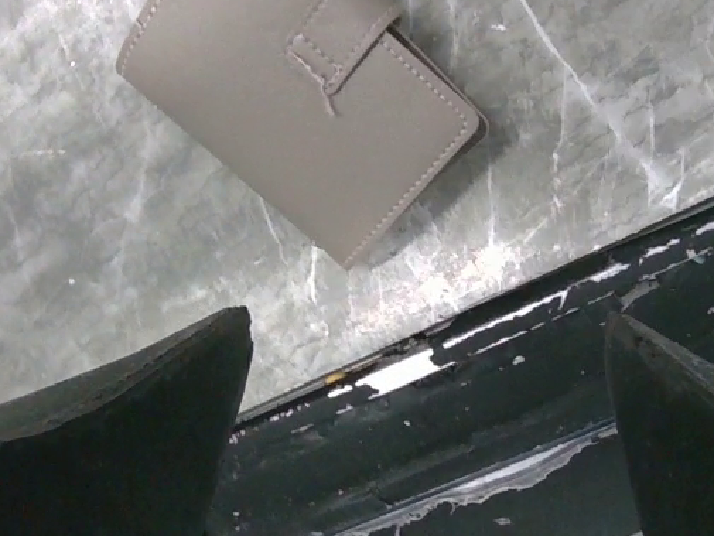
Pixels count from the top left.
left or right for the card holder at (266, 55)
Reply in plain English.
left
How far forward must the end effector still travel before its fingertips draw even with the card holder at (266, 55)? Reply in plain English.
That'd be 3.5 inches.
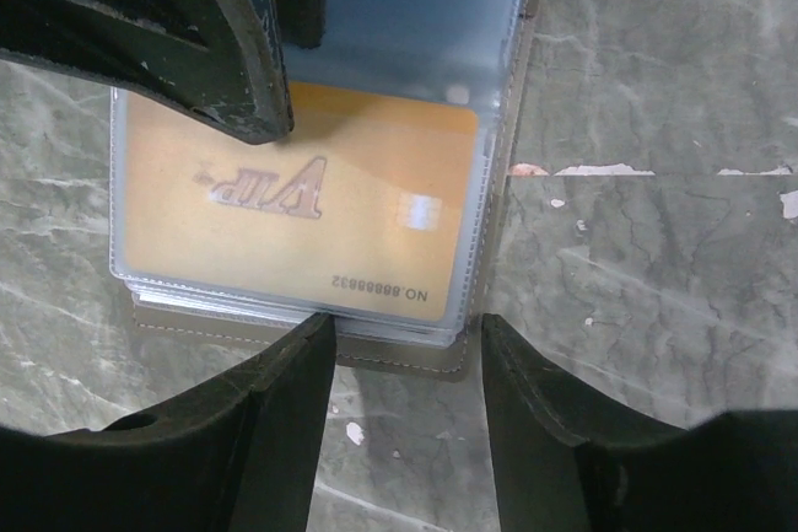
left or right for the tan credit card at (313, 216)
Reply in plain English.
left
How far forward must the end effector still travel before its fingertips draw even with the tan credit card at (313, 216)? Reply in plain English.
That'd be 0.5 inches.
